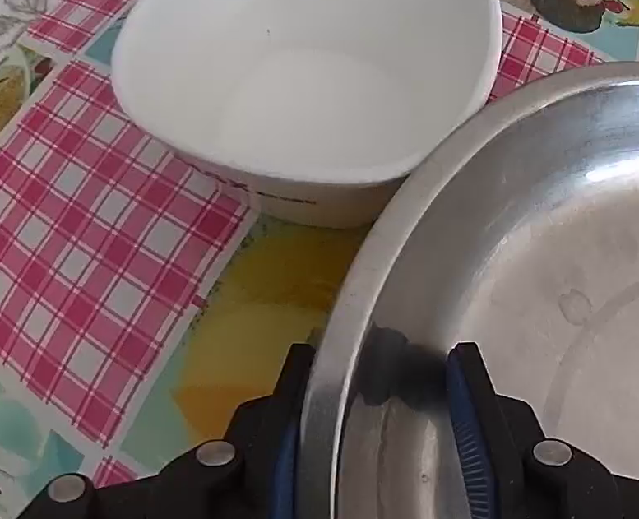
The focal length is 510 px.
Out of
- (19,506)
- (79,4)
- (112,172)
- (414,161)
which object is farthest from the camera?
(79,4)

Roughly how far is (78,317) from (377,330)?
117 mm

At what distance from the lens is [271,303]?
0.167 meters

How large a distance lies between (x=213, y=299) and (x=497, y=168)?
10.0cm

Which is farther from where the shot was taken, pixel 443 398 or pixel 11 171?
pixel 11 171

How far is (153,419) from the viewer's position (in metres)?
0.155

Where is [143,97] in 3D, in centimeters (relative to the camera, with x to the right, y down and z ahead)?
(-4.9, -4.3, 12.7)

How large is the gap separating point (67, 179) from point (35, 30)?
0.341 feet

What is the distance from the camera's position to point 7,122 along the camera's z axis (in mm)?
197

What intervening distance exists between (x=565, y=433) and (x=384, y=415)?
0.177ft

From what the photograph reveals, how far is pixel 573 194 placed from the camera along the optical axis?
0.138 meters

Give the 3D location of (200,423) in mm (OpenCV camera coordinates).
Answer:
(-39, 53, 154)

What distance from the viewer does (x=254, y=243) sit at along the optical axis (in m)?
0.174

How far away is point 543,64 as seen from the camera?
19.9 cm

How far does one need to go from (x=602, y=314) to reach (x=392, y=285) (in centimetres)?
7.2

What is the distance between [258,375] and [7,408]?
0.098 m

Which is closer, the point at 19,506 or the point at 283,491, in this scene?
the point at 283,491

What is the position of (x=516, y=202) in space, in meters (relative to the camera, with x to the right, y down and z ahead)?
(0.055, -0.016, 0.133)

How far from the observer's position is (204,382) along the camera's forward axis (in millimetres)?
159

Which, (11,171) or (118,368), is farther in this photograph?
(11,171)

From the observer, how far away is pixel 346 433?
0.096 m

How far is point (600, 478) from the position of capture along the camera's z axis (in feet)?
0.214

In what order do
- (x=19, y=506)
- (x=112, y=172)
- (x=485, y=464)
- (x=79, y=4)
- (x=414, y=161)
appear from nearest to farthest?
(x=485, y=464)
(x=414, y=161)
(x=19, y=506)
(x=112, y=172)
(x=79, y=4)
